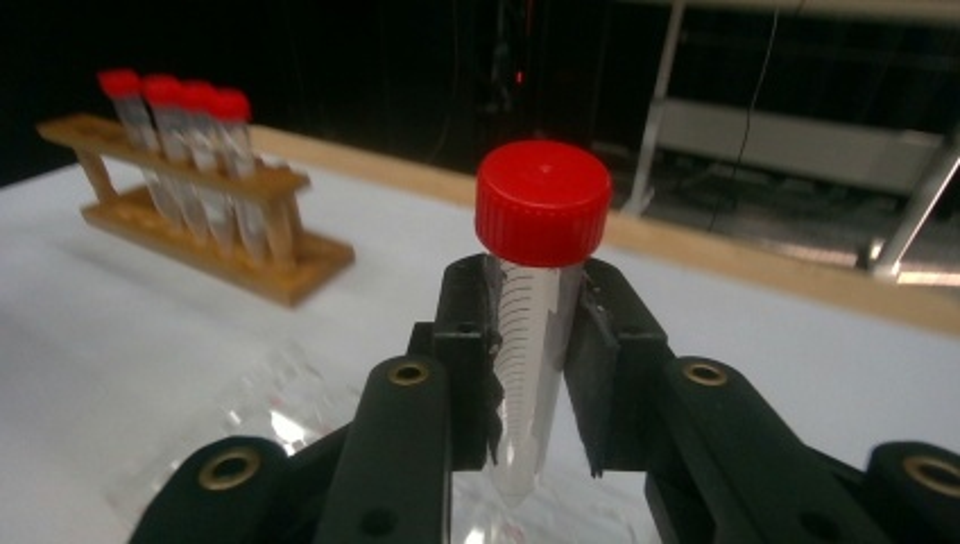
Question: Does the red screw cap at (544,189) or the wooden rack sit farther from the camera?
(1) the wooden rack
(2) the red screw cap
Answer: (1)

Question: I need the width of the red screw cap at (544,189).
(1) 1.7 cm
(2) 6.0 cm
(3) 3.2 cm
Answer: (1)

